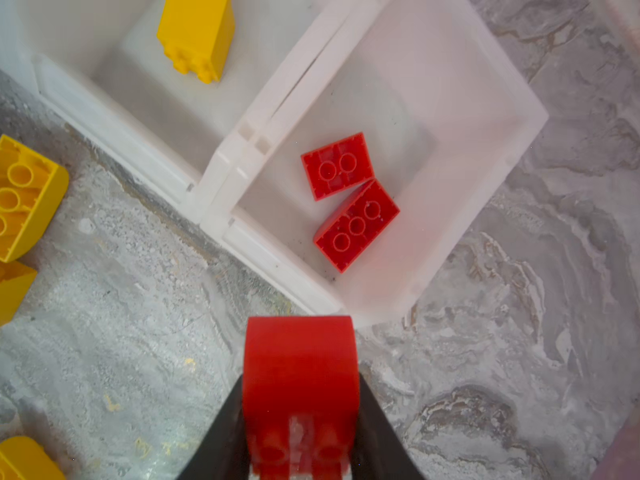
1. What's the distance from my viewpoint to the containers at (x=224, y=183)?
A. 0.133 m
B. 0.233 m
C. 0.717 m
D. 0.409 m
A.
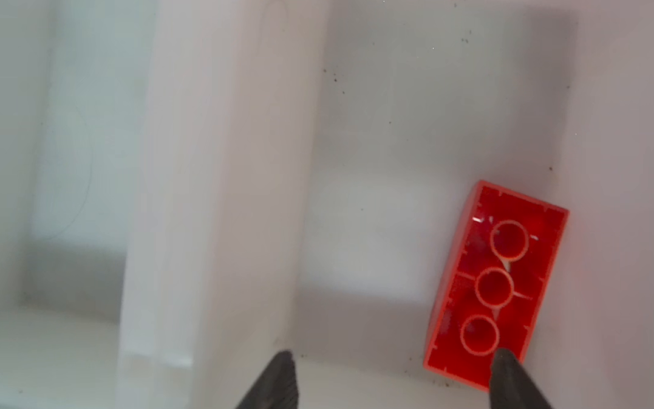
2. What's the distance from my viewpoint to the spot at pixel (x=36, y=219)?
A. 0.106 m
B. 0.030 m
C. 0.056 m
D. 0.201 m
D.
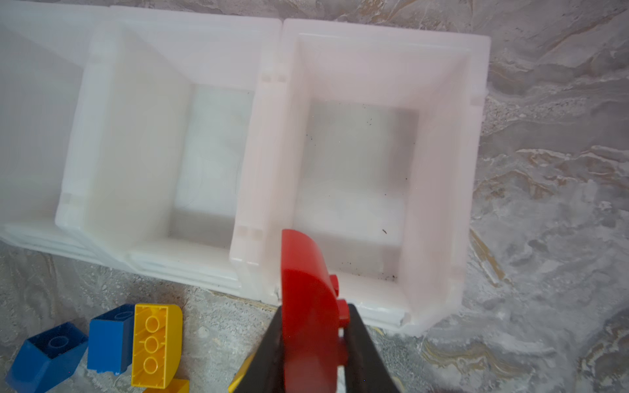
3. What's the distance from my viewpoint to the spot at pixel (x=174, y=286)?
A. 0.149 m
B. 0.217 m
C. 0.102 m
B.
